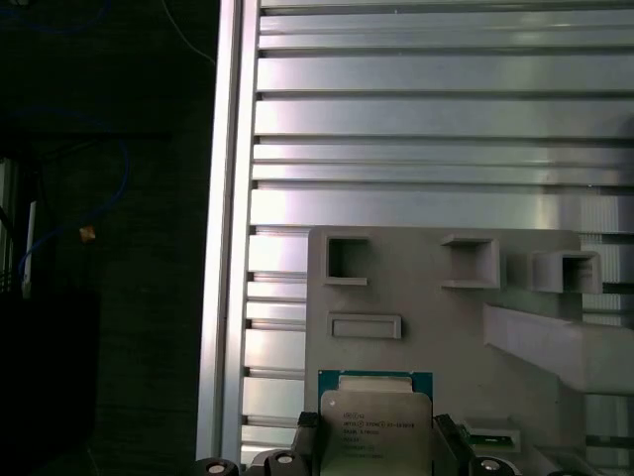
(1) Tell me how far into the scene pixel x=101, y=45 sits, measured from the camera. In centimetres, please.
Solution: 127.0cm or so.
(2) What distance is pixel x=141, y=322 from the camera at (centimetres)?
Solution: Roughly 118.2cm.
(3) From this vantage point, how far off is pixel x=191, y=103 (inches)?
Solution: Somewhere near 48.2in.
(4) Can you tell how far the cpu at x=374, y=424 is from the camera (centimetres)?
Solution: 12.9cm, roughly.
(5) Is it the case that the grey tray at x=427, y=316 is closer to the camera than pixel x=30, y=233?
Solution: Yes
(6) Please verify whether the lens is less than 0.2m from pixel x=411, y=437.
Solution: Yes
